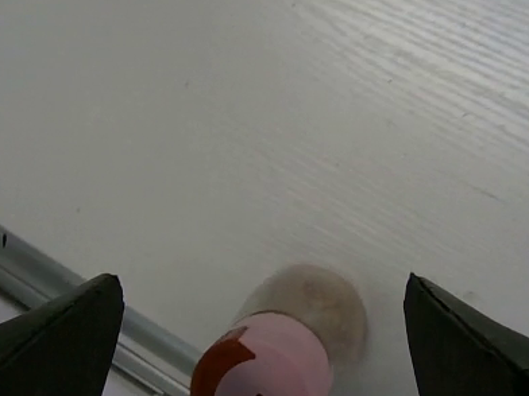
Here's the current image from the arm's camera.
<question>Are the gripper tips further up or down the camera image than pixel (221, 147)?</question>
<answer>down</answer>
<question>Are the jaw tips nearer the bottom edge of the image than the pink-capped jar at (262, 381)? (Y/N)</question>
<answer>N</answer>
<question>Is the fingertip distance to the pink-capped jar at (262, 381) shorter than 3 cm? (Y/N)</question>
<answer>N</answer>
